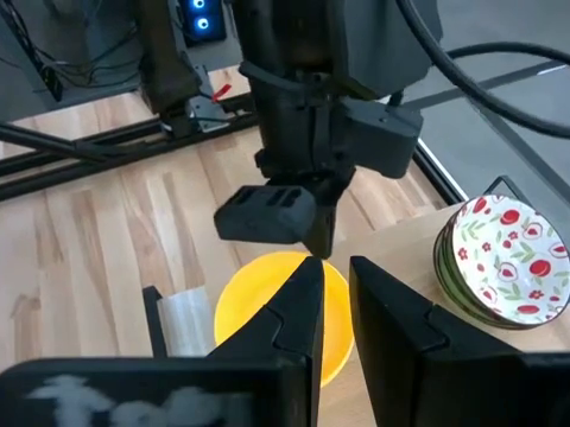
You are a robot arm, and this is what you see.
<question>Is the point at (138, 148) or is the point at (371, 59) the farther one from the camera?</question>
<answer>The point at (138, 148).</answer>
<question>Is the point at (371, 128) or is the point at (254, 132) the farther one from the camera?</question>
<answer>The point at (254, 132).</answer>
<question>Is the point at (379, 259) or is the point at (467, 186) the farther one from the camera?</question>
<answer>The point at (467, 186).</answer>
